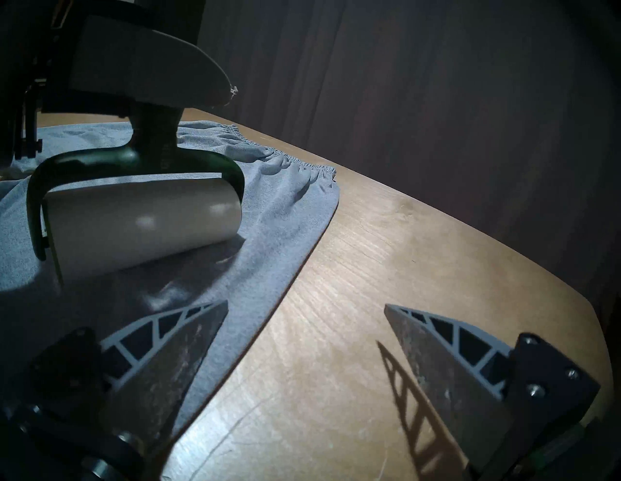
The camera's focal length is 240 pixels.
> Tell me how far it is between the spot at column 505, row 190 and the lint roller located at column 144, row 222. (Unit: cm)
About 106.6 centimeters
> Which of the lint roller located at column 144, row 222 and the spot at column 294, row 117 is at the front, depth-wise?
The lint roller located at column 144, row 222
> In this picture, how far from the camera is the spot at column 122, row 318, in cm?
About 9.8 centimeters
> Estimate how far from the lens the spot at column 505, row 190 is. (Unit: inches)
About 30.6 inches
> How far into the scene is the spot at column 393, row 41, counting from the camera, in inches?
About 33.8 inches
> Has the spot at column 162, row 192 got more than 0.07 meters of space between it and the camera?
Yes
